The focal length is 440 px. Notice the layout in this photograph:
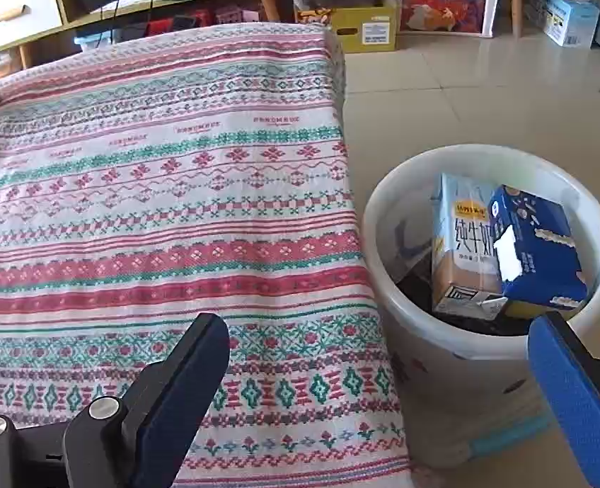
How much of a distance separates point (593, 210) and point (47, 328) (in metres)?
0.39

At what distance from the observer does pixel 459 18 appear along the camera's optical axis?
1.10m

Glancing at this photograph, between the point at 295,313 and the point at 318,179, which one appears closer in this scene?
the point at 295,313

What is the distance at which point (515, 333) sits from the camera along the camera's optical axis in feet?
0.90

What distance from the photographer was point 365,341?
0.756 ft

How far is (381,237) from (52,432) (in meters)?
0.27

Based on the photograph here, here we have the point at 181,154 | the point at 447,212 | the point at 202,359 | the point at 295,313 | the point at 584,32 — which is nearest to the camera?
the point at 202,359

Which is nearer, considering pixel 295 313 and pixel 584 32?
pixel 295 313

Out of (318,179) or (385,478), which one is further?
(318,179)

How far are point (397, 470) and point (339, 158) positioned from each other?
0.23m

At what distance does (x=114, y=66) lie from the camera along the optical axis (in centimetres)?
48.0

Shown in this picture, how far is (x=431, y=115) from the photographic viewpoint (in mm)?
879

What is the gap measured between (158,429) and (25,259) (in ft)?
0.92

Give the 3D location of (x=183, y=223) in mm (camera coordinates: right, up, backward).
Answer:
(-80, 13, -292)

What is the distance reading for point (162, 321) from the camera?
243 millimetres

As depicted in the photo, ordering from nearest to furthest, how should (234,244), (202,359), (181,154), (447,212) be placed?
(202,359), (234,244), (447,212), (181,154)

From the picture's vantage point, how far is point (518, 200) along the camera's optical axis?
0.28 meters

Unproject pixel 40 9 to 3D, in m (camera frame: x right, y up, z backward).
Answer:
(-0.805, 0.642, -0.986)

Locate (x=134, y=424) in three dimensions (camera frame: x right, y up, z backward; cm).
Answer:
(-3.2, -3.4, -7.4)

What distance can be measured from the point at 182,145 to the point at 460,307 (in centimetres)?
25.4

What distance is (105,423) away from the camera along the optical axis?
7.3cm

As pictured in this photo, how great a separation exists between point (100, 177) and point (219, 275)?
0.16 m

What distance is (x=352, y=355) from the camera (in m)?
0.22
